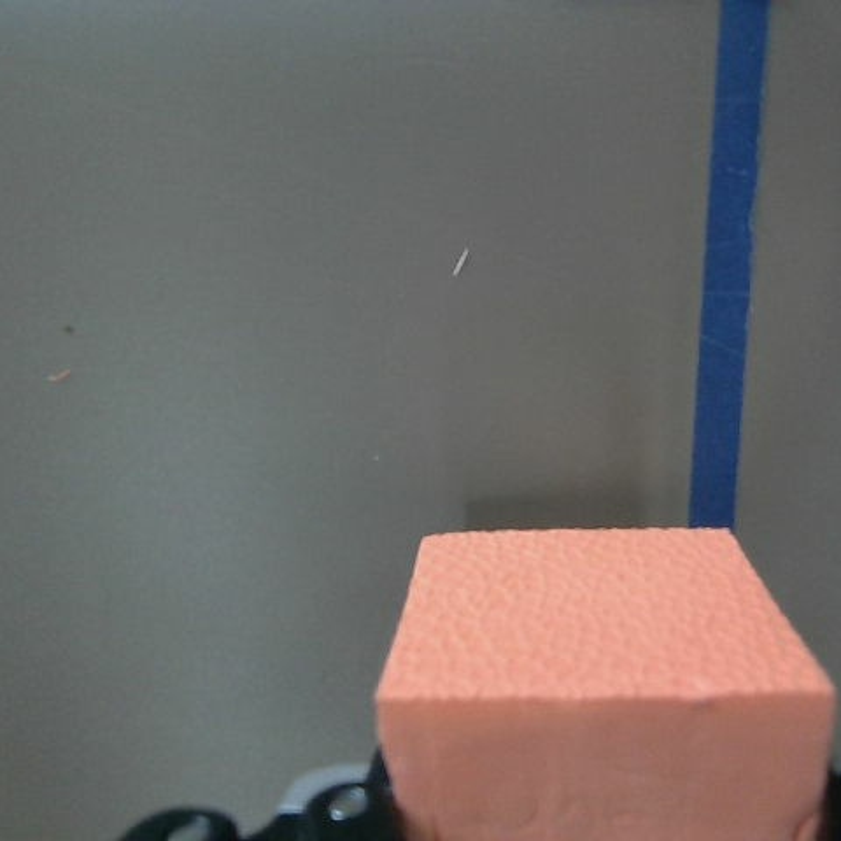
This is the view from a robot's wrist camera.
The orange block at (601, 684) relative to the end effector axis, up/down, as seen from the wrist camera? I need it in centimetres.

2.9 up

